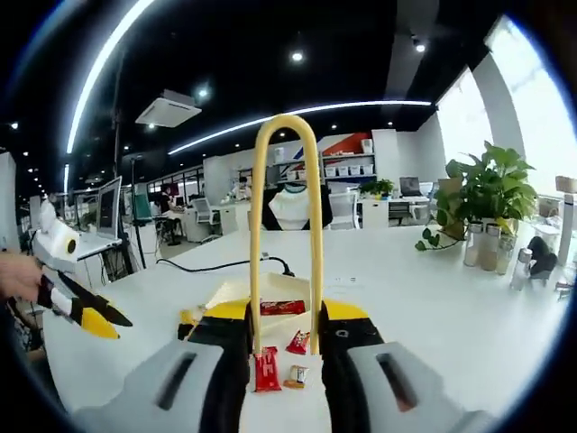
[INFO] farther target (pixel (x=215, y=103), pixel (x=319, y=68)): Pixel (x=215, y=103).
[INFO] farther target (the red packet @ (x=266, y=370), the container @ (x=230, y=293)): The container.
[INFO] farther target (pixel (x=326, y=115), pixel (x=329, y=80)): Pixel (x=326, y=115).
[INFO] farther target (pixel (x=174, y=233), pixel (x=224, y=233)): Pixel (x=174, y=233).
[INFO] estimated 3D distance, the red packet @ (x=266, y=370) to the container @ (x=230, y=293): 0.23 m.
